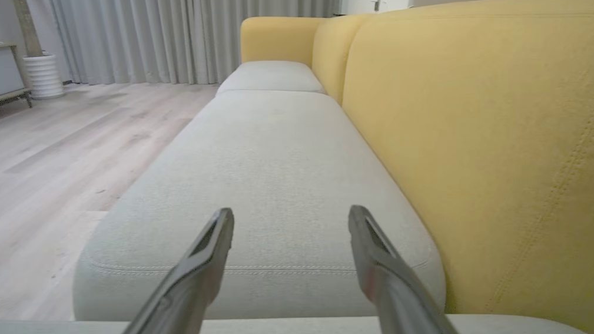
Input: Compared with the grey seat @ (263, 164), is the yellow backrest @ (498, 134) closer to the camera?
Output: Yes.
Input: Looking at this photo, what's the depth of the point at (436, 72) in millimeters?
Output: About 554 mm.
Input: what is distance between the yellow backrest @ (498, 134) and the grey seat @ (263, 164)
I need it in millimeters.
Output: About 388 mm.
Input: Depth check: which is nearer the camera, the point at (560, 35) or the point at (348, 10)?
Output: The point at (560, 35).
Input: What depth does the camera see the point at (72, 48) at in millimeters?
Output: About 3074 mm.
